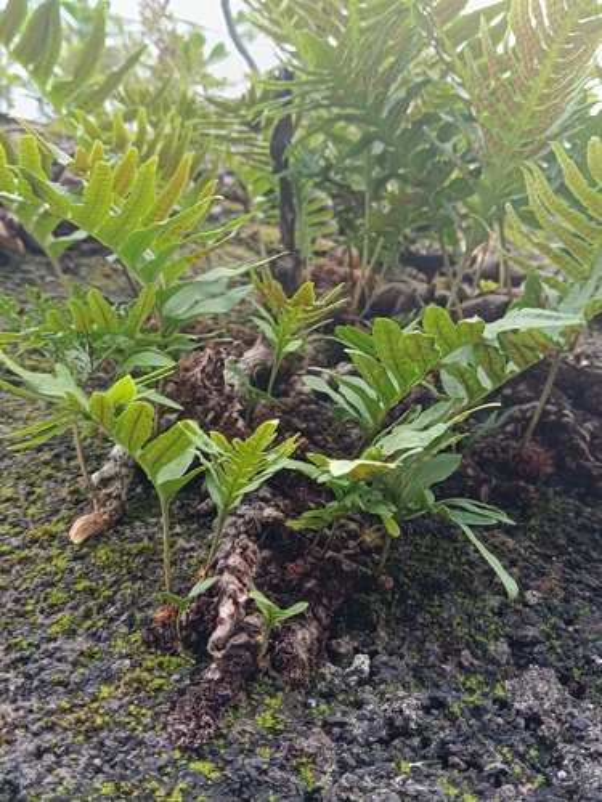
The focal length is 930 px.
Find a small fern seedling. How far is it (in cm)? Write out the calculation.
Pixel: (238, 467)
Endpoints: (206, 565), (268, 421)
Apparent size = sqrt((268 - 206)**2 + (565 - 421)**2) = 157 px
True size ~ 5.8 cm
Distance = focal length * true size / apparent size = 930 * 5.8 / 157 = 34.4 cm
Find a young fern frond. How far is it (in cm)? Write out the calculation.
Pixel: (440, 352)
Endpoints: (312, 387), (578, 323)
Apparent size = sqrt((578 - 312)**2 + (387 - 323)**2) = 274 px
True size ~ 11.4 cm
Distance = focal length * true size / apparent size = 930 * 11.4 / 274 = 38.7 cm
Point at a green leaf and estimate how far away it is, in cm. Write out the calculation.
Pixel: (130, 207)
Endpoints: (108, 244), (156, 159)
Apparent size = sqrt((156 - 108)**2 + (244 - 159)**2) = 98 px
True size ~ 4.2 cm
Distance = focal length * true size / apparent size = 930 * 4.2 / 98 = 39.9 cm
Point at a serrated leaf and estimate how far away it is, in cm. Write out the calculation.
Pixel: (95, 199)
Endpoints: (85, 230), (106, 164)
Apparent size = sqrt((106 - 85)**2 + (230 - 164)**2) = 69 px
True size ~ 2.9 cm
Distance = focal length * true size / apparent size = 930 * 2.9 / 69 = 39.1 cm
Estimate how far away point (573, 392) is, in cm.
53.3
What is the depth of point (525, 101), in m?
0.46
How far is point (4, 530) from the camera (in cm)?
42.6
